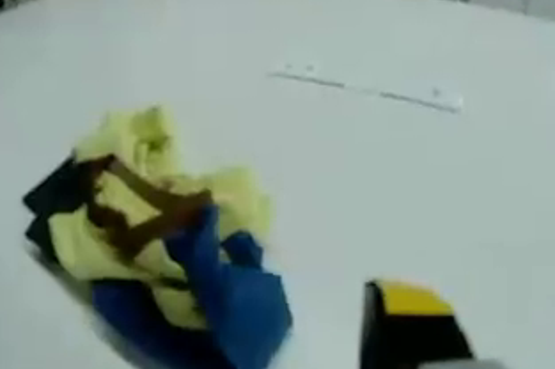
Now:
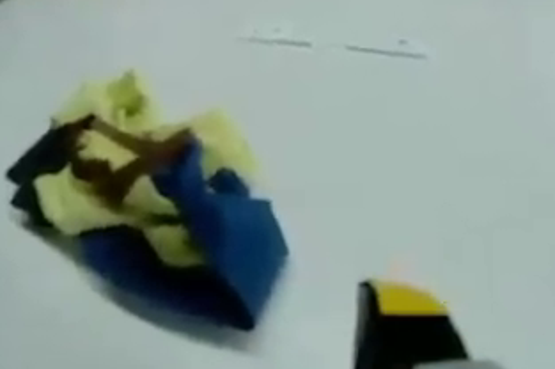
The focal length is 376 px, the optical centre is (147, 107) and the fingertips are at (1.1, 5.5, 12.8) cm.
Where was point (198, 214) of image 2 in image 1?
[207, 282]
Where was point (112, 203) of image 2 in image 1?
[124, 257]
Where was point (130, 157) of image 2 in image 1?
[146, 211]
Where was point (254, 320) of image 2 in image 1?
out of view
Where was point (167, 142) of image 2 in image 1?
[185, 200]
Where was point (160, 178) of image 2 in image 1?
[173, 242]
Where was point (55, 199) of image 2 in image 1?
[69, 240]
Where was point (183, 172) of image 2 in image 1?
[197, 239]
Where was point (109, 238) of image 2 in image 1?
[118, 289]
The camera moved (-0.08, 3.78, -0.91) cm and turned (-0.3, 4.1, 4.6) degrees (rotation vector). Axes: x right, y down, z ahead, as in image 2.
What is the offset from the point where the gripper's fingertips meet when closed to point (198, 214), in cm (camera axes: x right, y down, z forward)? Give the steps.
Match in image 1: (207, 282)
Lens distortion: too large to triangulate
Depth by eye ≈ 20.5 cm
Right of the camera ≈ 2.9 cm
Down from the camera ≈ 6.1 cm
From the fingertips = (right, down, depth) - fingertips = (2.9, 6.1, 20.5) - (1.1, 5.5, 12.8) = (1.8, 0.6, 7.7) cm
Between the fingers? no
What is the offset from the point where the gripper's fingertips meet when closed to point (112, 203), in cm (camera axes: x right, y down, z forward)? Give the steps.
Match in image 1: (124, 257)
Lens distortion: too large to triangulate
Depth by eye ≈ 25.2 cm
Right of the camera ≈ -2.4 cm
Down from the camera ≈ 6.6 cm
From the fingertips = (right, down, depth) - fingertips = (-2.4, 6.6, 25.2) - (1.1, 5.5, 12.8) = (-3.5, 1.1, 12.4) cm
Between the fingers? no
